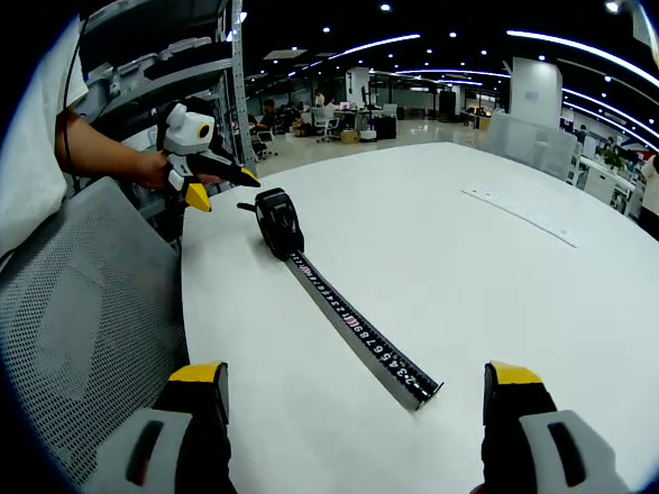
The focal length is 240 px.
Compute the depth of point (184, 270) in camera coordinates. Use millimetres. Digits only.
=> 334
Compute the depth of point (386, 408) in camera coordinates. Use millimetres. Digits only.
=> 152
Compute the depth of point (364, 144) in camera coordinates. Use millimetres. Digits only.
=> 4113
Compute the depth of point (552, 237) in camera coordinates. Use millimetres. Digits only.
=> 301
Compute the depth of point (358, 80) in camera coordinates. Use millimetres. Digits only.
=> 5023
Compute the depth of point (478, 81) in camera coordinates. Use millimetres. Digits only.
=> 4290
Report the point-to-point distance between point (490, 230) and point (358, 80). Use millimetres. Digits only.
=> 6365
